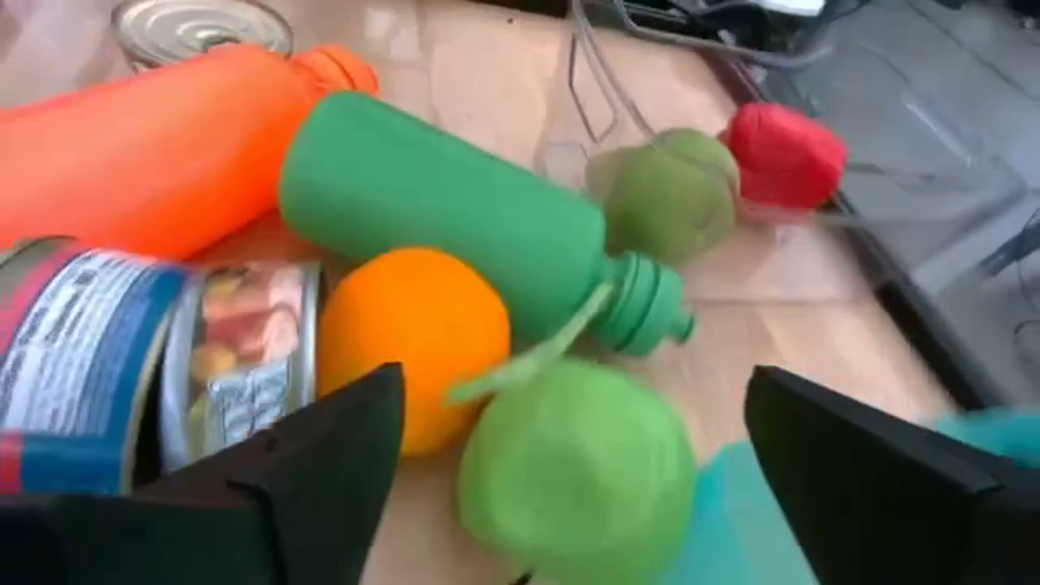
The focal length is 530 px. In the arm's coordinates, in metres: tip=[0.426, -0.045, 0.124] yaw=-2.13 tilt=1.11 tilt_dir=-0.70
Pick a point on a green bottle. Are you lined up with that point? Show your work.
Green bottle: pixel (454, 212)
Going straight down, the gripper lands at: (501, 498)
Gap right in the picture ≈ -0.027 m
Gap up in the picture ≈ 0.090 m
Picture right, in the arm's axes = (cos(yaw), sin(yaw)) = (cos(-2.13), sin(-2.13)) = (-0.531, -0.848)
Picture up, in the arm's axes = (-sin(yaw), cos(yaw)) = (0.848, -0.531)
Move = gap right × picture right + gap up × picture up = -0.027 × (-0.531, -0.848) + 0.090 × (0.848, -0.531) = (0.091, -0.025) m
Target = tip + move = (0.426, -0.045) + (0.091, -0.025) = (0.517, -0.070) m
Distance to move = √(0.091² + (-0.025)²) = 0.094 m
Lined up (within 0.02 m)? 0.094 ≥ 0.02, so no
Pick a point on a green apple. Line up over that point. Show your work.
Green apple: pixel (577, 472)
Going straight down, the gripper lands at: (501, 498)
Gap right in the picture ≈ 0.021 m
Gap up in the picture ≈ 0.006 m
Picture right, in the arm's axes = (cos(yaw), sin(yaw)) = (cos(-2.13), sin(-2.13)) = (-0.531, -0.848)
Picture up, in the arm's axes = (-sin(yaw), cos(yaw)) = (0.848, -0.531)
Move = gap right × picture right + gap up × picture up = 0.021 × (-0.531, -0.848) + 0.006 × (0.848, -0.531) = (-0.006, -0.021) m
Target = tip + move = (0.426, -0.045) + (-0.006, -0.021) = (0.420, -0.066) m
Distance to move = √((-0.006)² + (-0.021)²) = 0.022 m
Lined up already (within 0.02 m)? 0.022 ≥ 0.02, so no
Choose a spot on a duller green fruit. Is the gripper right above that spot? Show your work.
Duller green fruit: pixel (675, 194)
Going straight down, the gripper lands at: (501, 498)
Gap right in the picture ≈ 0.077 m
Gap up in the picture ≈ 0.147 m
Picture right, in the arm's axes = (cos(yaw), sin(yaw)) = (cos(-2.13), sin(-2.13)) = (-0.531, -0.848)
Picture up, in the arm's axes = (-sin(yaw), cos(yaw)) = (0.848, -0.531)
Move = gap right × picture right + gap up × picture up = 0.077 × (-0.531, -0.848) + 0.147 × (0.848, -0.531) = (0.084, -0.143) m
Target = tip + move = (0.426, -0.045) + (0.084, -0.143) = (0.510, -0.188) m
Distance to move = √(0.084² + (-0.143)²) = 0.166 m
Lined up (within 0.02 m)? 0.166 ≥ 0.02, so no
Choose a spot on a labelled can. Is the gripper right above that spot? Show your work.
Labelled can: pixel (114, 392)
Going straight down, the gripper lands at: (501, 498)
Gap right in the picture ≈ -0.098 m
Gap up in the picture ≈ 0.004 m
Picture right, in the arm's axes = (cos(yaw), sin(yaw)) = (cos(-2.13), sin(-2.13)) = (-0.531, -0.848)
Picture up, in the arm's axes = (-sin(yaw), cos(yaw)) = (0.848, -0.531)
Move = gap right × picture right + gap up × picture up = -0.098 × (-0.531, -0.848) + 0.004 × (0.848, -0.531) = (0.055, 0.081) m
Target = tip + move = (0.426, -0.045) + (0.055, 0.081) = (0.481, 0.036) m
Distance to move = √(0.055² + 0.081²) = 0.098 m
Lined up (within 0.02 m)? 0.098 ≥ 0.02, so no
